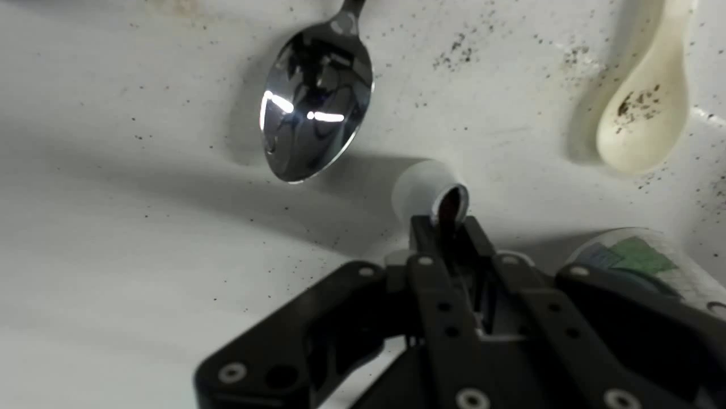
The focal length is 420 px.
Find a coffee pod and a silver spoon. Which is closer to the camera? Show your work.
Coffee pod: pixel (416, 192), depth ≈ 17.9 cm
Silver spoon: pixel (319, 101), depth ≈ 15.2 cm
Depths: 15.2 < 17.9
Closer: silver spoon
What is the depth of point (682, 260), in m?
0.192
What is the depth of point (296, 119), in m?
0.154
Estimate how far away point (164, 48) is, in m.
0.172
